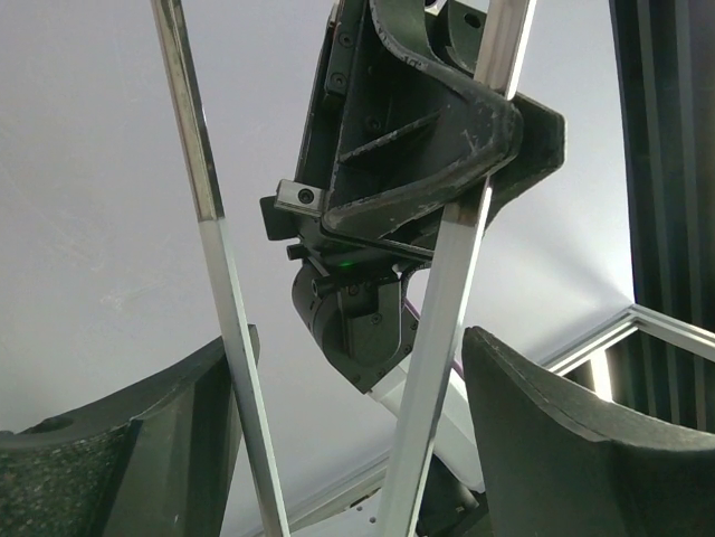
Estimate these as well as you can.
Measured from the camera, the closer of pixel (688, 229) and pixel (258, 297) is pixel (258, 297).
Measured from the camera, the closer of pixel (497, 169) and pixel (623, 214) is pixel (497, 169).
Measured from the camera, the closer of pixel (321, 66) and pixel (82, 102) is pixel (321, 66).
